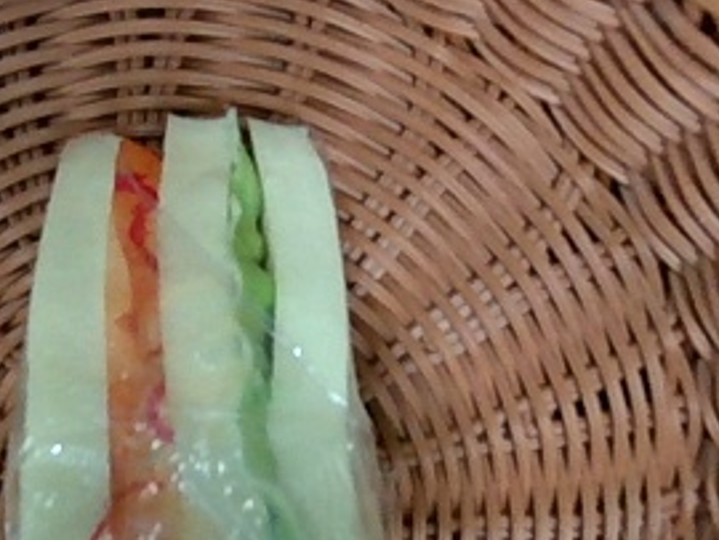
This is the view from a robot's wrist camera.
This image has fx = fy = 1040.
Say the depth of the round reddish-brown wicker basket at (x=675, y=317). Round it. 20 centimetres
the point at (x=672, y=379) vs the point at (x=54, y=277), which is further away the point at (x=672, y=379)
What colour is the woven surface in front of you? Reddish brown.
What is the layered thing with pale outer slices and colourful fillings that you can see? It is a sandwich in clear plastic wrap.
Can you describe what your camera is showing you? A sandwich in clear, shiny wrapping is at the lower left, with pale slices around an orange-red filling and a green filling. It is resting in a brown wicker basket, whose curved weave fills the rest of the view.
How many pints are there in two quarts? Four pints.
